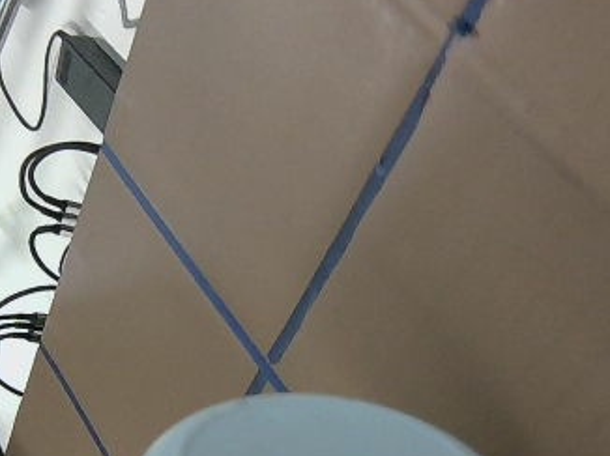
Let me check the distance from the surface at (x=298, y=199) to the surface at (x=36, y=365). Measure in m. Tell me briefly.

My estimate is 0.425 m.

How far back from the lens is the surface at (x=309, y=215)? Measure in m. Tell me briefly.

Maybe 0.527 m.

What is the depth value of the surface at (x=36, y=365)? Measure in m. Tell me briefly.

0.832 m, roughly.

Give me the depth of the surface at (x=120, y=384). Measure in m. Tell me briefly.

About 0.716 m from the camera.

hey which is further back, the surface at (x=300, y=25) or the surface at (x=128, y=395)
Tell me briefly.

The surface at (x=128, y=395), it's more distant.

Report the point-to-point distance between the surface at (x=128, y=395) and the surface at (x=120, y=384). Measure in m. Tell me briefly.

Close to 0.013 m.

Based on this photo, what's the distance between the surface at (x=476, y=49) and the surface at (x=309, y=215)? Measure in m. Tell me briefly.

About 0.146 m, straight-line.

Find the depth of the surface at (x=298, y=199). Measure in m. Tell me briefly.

The depth is 0.532 m.

